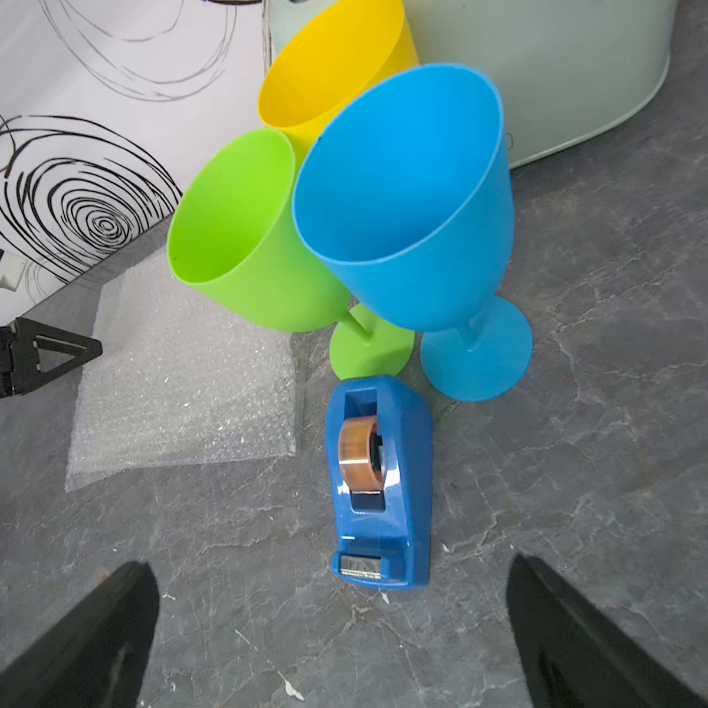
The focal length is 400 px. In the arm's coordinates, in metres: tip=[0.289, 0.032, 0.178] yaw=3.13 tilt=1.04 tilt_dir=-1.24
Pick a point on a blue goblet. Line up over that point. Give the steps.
Blue goblet: at (419, 121)
Spot straight below the gripper: (479, 578)
Gap right in the image ≈ 0.031 m (as if seen from straight overhead; perspective puts the point's pixel left of the landing spot)
Gap up in the image ≈ 0.162 m
Image right, in the arm's axes = (cos(yaw), sin(yaw)) = (cos(3.13), sin(3.13)) = (-1.000, 0.012)
Image up, in the arm's axes = (-sin(yaw), cos(yaw)) = (-0.012, -1.000)
Move = gap right * image right + gap up * image up = 0.031 * (-1.000, 0.012) + 0.162 * (-0.012, -1.000) = (-0.033, -0.162) m
Goal = tip + move = (0.289, 0.032) + (-0.033, -0.162) = (0.256, -0.130) m
Length of the move = sqrt((-0.033)^2 + (-0.162)^2) = 0.165 m
Lined up to begin with (within 0.02 m)? 0.165 >= 0.02, so no
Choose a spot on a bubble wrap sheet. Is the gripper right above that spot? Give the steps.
Bubble wrap sheet: at (187, 389)
Spot straight below the gripper: (479, 578)
Gap right in the image ≈ -0.264 m
Gap up in the image ≈ 0.158 m
Image right, in the arm's axes = (cos(yaw), sin(yaw)) = (cos(3.13), sin(3.13)) = (-1.000, 0.012)
Image up, in the arm's axes = (-sin(yaw), cos(yaw)) = (-0.012, -1.000)
Move = gap right * image right + gap up * image up = -0.264 * (-1.000, 0.012) + 0.158 * (-0.012, -1.000) = (0.262, -0.161) m
Goal = tip + move = (0.289, 0.032) + (0.262, -0.161) = (0.551, -0.129) m
Length of the move = sqrt(0.262^2 + (-0.161)^2) = 0.308 m
Lined up (within 0.02 m)? 0.308 >= 0.02, so no
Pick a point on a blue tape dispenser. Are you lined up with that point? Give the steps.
Blue tape dispenser: at (380, 421)
Spot straight below the gripper: (479, 578)
Gap right in the image ≈ -0.036 m
Gap up in the image ≈ 0.079 m
Image right, in the arm's axes = (cos(yaw), sin(yaw)) = (cos(3.13), sin(3.13)) = (-1.000, 0.012)
Image up, in the arm's axes = (-sin(yaw), cos(yaw)) = (-0.012, -1.000)
Move = gap right * image right + gap up * image up = -0.036 * (-1.000, 0.012) + 0.079 * (-0.012, -1.000) = (0.035, -0.079) m
Goal = tip + move = (0.289, 0.032) + (0.035, -0.079) = (0.324, -0.047) m
Length of the move = sqrt(0.035^2 + (-0.079)^2) = 0.086 m
Lined up (within 0.02 m)? 0.086 >= 0.02, so no
